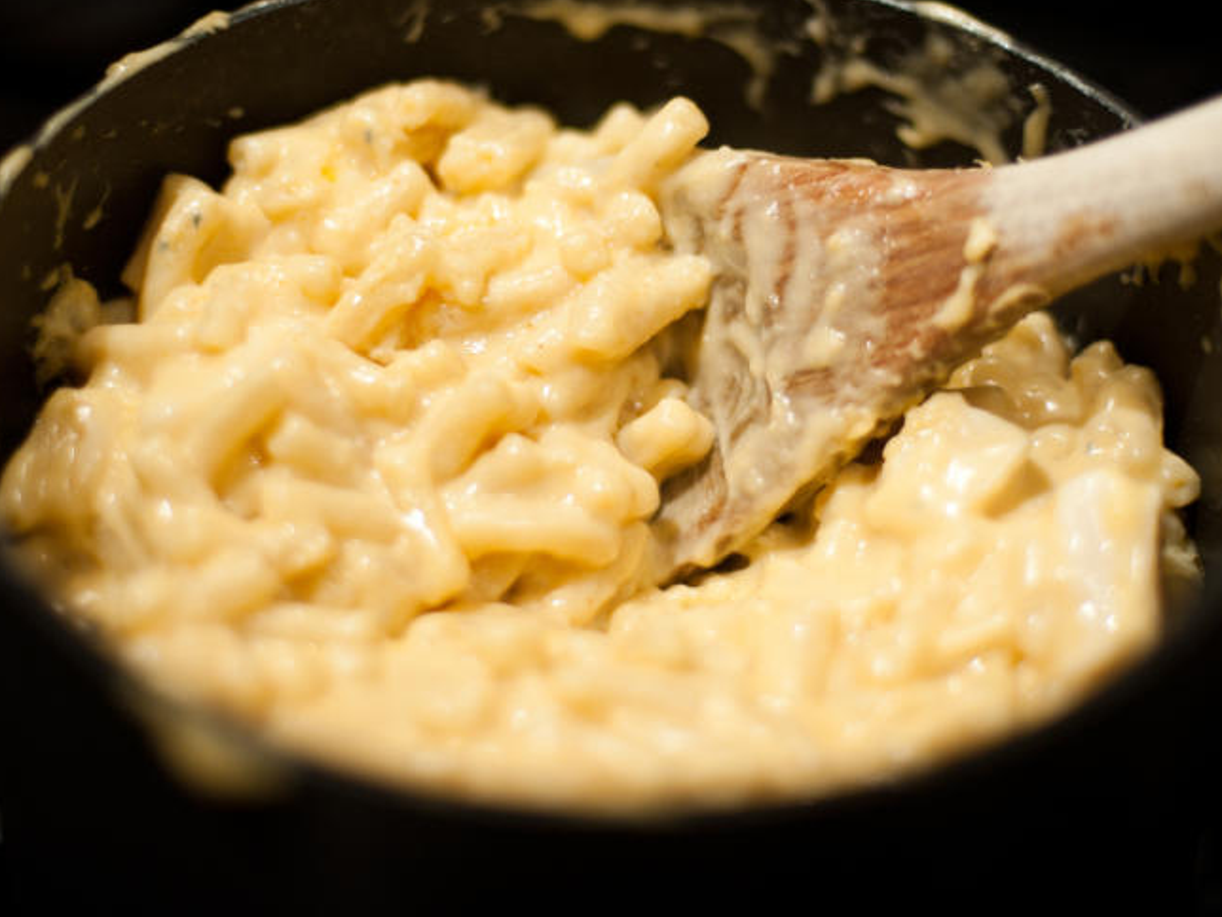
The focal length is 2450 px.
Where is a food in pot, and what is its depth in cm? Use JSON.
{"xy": [511, 471], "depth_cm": 37.2}
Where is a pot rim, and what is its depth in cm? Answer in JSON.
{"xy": [572, 819], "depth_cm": 27.7}
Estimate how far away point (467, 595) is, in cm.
36.9
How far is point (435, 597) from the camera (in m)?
0.36
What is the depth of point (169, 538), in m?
0.35
